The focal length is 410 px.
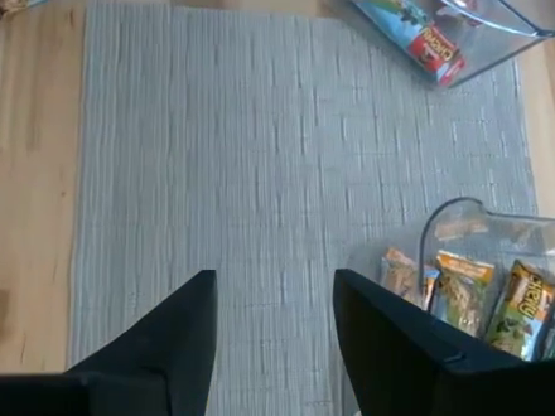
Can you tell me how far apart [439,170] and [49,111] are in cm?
29.6

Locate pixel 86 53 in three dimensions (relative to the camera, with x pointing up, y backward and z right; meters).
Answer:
(0.111, -0.282, -0.138)

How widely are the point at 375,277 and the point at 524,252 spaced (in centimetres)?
13.2

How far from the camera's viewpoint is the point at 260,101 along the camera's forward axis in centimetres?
31.1

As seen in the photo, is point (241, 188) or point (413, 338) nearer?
point (413, 338)

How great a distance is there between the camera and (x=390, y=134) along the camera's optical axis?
13.18 inches

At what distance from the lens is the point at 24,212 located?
250 mm

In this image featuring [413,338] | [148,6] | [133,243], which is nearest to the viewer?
[413,338]

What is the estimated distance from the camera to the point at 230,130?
0.300 m

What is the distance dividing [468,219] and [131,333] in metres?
0.322

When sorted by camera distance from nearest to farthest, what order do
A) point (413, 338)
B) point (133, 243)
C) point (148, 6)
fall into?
1. point (413, 338)
2. point (133, 243)
3. point (148, 6)

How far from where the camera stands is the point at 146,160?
0.279m

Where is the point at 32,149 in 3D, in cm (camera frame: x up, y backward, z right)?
(4.0, -25.9, -16.5)

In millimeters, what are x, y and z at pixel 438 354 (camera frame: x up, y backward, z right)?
(-22, -63, 24)

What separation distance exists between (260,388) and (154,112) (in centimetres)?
20.5

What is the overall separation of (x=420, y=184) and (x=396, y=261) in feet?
0.217

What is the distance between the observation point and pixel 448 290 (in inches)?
11.97

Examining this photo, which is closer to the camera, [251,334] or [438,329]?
[438,329]

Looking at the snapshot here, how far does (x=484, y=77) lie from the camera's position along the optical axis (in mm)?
372

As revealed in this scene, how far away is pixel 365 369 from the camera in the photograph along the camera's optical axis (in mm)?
85

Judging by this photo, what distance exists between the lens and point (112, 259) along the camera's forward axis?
0.260m

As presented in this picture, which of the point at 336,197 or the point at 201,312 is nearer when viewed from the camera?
the point at 201,312
